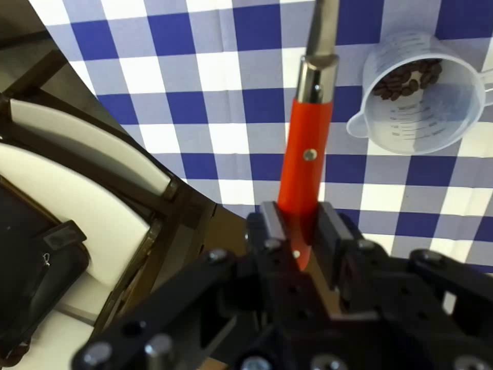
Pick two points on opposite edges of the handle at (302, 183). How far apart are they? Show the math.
Actual size ≈ 1.5 cm
Edges: (281, 180), (319, 186)
Size in pixels = √((319 - 281)² + (186 - 180)²) = 38 px
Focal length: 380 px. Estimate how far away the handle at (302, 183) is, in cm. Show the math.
Depth = focal length · actual size / size in pixels = 380 · 1.5 / 38 = 15.0 cm
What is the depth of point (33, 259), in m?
0.898
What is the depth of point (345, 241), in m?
0.131
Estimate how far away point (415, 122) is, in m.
0.331
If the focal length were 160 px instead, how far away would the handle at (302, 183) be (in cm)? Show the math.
Depth = focal length · actual size / size in pixels = 160 · 1.5 / 38 = 6.3 cm
